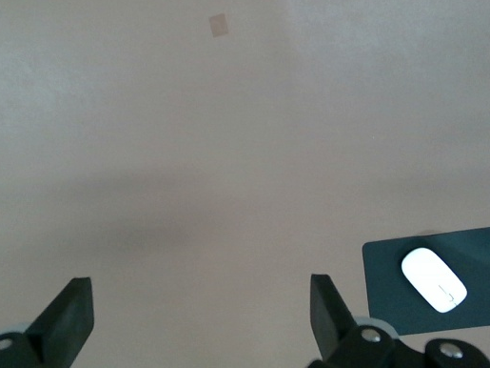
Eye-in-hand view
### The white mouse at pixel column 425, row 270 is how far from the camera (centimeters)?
54.5 centimeters

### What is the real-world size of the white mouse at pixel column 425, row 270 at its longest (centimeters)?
10.8 centimeters

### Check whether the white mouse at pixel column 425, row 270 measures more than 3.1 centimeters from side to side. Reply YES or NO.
YES

